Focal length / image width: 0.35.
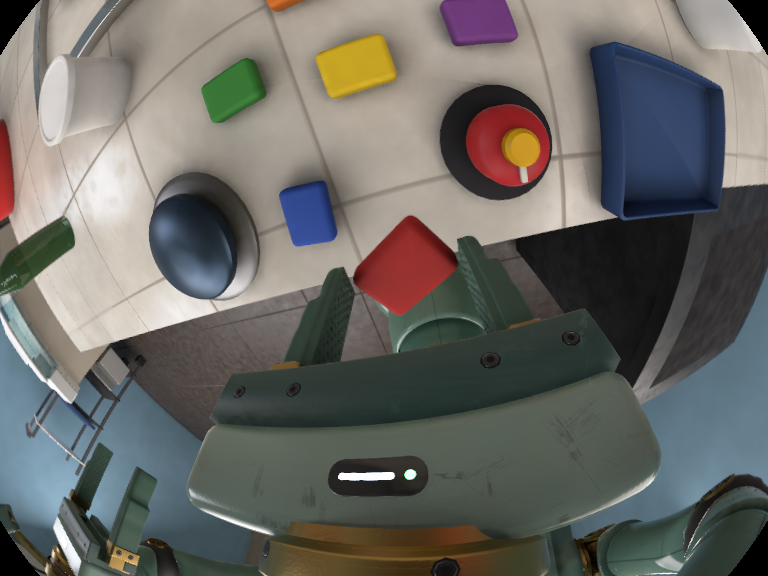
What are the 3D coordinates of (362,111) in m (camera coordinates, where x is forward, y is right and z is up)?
(0.177, -0.016, 0.135)

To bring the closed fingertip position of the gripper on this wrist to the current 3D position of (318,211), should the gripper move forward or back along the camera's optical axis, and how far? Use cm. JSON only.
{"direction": "forward", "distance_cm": 5.4}

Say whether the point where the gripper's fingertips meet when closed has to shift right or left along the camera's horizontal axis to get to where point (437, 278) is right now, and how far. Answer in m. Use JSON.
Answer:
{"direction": "right", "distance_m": 0.019}

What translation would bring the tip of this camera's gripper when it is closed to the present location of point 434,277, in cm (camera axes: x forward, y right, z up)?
(-0.4, 1.7, -0.6)

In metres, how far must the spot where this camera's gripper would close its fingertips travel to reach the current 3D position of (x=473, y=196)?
0.108

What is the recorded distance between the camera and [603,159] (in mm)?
169

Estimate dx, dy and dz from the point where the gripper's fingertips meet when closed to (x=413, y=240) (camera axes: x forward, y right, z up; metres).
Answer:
(-0.015, 0.004, 0.013)

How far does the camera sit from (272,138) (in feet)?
0.616

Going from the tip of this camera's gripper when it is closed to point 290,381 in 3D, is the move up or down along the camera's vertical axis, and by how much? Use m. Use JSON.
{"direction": "down", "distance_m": 0.038}

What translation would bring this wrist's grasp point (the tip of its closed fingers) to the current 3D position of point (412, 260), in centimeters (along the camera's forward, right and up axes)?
(-0.9, 0.4, 0.3)

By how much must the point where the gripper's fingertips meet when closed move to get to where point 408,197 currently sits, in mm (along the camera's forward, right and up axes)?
(62, 9, 63)

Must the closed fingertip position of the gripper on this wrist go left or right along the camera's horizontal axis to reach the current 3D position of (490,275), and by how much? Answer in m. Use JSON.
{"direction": "right", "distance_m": 0.032}

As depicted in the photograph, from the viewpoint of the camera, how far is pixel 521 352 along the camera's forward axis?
55mm

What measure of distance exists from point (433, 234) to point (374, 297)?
0.163 ft

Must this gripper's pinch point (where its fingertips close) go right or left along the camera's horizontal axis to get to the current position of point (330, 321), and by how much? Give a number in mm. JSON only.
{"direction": "left", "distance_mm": 34}

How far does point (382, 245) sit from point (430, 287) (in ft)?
0.119

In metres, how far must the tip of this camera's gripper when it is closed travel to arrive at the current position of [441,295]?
0.639

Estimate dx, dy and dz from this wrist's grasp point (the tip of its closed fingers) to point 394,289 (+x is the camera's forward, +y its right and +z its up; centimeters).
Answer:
(0.2, -0.5, -1.3)

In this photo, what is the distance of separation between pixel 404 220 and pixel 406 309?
54 mm

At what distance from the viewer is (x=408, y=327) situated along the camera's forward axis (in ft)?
2.471
